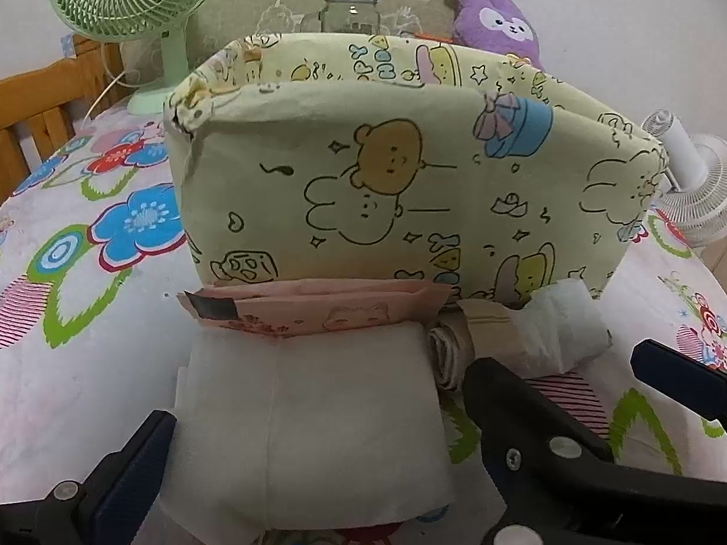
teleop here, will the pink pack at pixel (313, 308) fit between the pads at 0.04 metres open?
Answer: yes
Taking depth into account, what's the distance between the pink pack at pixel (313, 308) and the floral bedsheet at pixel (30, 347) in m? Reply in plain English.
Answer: My estimate is 0.154 metres.
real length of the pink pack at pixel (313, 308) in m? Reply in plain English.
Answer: Around 0.093 metres, longest side.
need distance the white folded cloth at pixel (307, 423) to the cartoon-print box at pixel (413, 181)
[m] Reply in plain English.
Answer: Roughly 0.077 metres.
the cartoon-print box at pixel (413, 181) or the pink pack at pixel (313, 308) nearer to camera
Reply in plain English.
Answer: Pretty sure it's the cartoon-print box.
